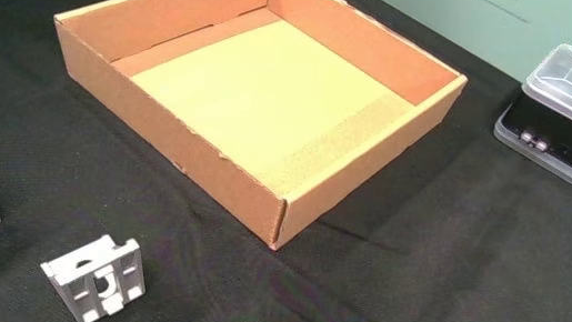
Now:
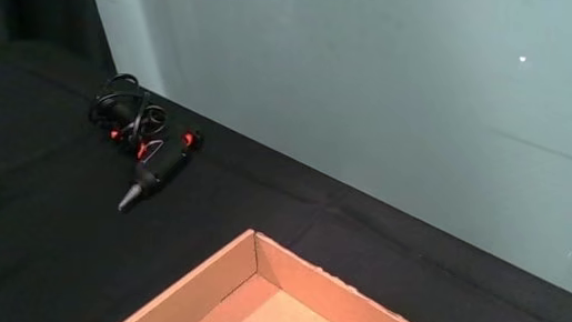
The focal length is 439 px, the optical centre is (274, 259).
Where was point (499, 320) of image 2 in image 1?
hidden
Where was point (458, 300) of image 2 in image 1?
hidden
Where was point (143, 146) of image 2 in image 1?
out of view
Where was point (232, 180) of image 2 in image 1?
out of view
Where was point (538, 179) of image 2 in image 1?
[487, 37]
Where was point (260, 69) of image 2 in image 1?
out of view
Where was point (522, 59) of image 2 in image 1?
out of view
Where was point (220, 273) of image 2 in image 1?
out of view
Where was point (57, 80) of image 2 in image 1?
out of view
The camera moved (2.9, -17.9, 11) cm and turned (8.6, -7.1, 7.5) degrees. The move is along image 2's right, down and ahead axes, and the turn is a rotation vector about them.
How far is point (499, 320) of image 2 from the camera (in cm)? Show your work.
Same point in image 1: hidden, so can't triangulate
Depth ≈ 29.1 cm
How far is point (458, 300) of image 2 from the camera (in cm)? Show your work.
Same point in image 1: hidden, so can't triangulate
Depth ≈ 30.3 cm
